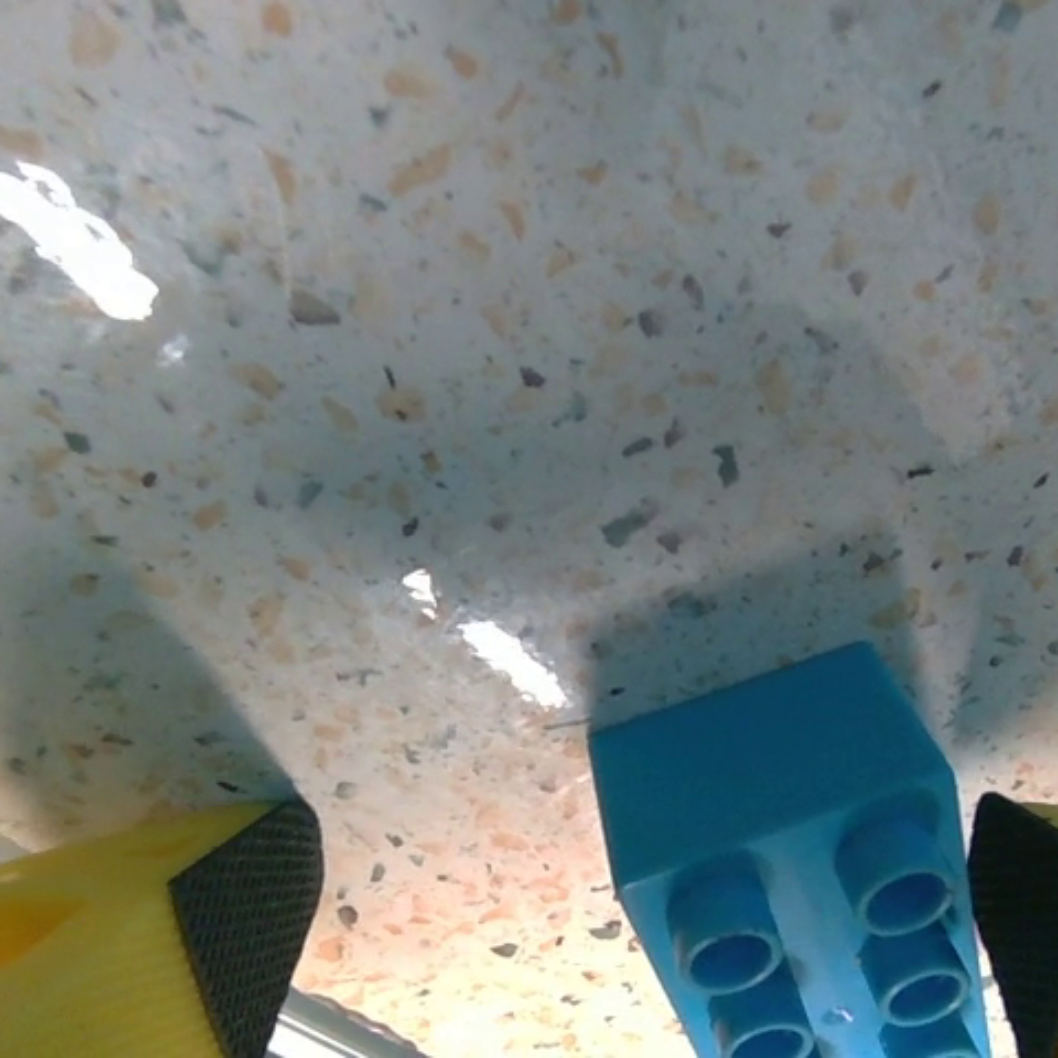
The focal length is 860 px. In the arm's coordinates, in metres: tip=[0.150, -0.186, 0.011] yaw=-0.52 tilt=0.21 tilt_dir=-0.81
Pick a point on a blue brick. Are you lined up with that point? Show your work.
Blue brick: pixel (783, 821)
Going straight down, the gripper lands at: (639, 842)
Gap right in the image ≈ 0.011 m
Gap up in the image ≈ 0.015 m
Image right, in the arm's axes = (cos(yaw), sin(yaw)) = (cos(-0.52), sin(-0.52)) = (0.868, -0.497)
Image up, in the arm's axes = (-sin(yaw), cos(yaw)) = (0.497, 0.868)
Move = gap right × image right + gap up × image up = 0.011 × (0.868, -0.497) + 0.015 × (0.497, 0.868) = (0.017, 0.008) m
Goal = tip + move = (0.150, -0.186) + (0.017, 0.008) = (0.167, -0.178) m
Distance to move = √(0.017² + 0.008²) = 0.019 m
Lined up (within 0.02 m)? 0.019 < 0.02, so yes
